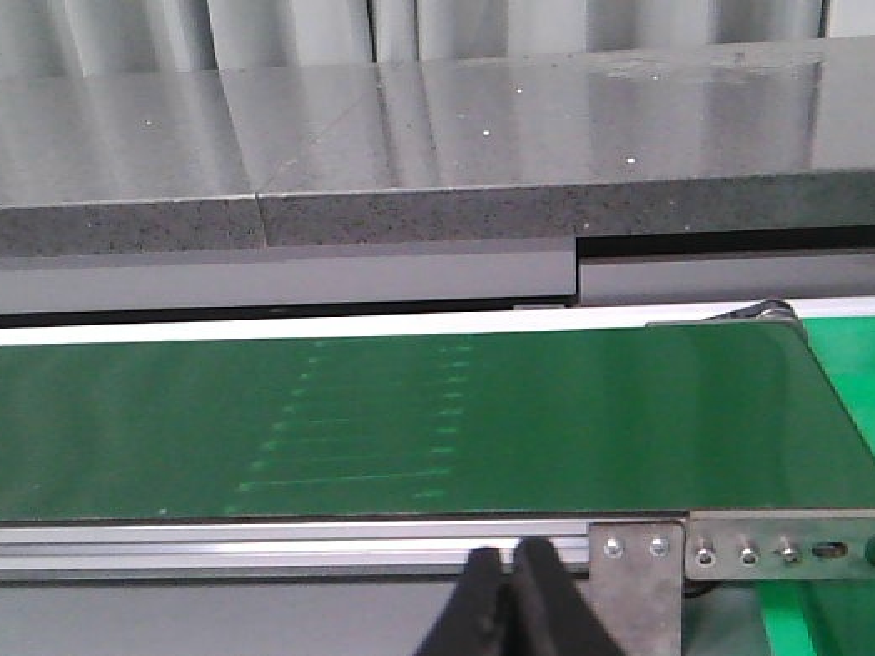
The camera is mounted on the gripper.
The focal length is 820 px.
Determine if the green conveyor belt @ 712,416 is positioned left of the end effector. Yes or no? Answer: No
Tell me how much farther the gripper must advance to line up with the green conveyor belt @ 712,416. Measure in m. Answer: Around 0.217 meters
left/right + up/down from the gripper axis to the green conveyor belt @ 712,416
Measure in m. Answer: 0.082 meters right, then 0.062 meters down
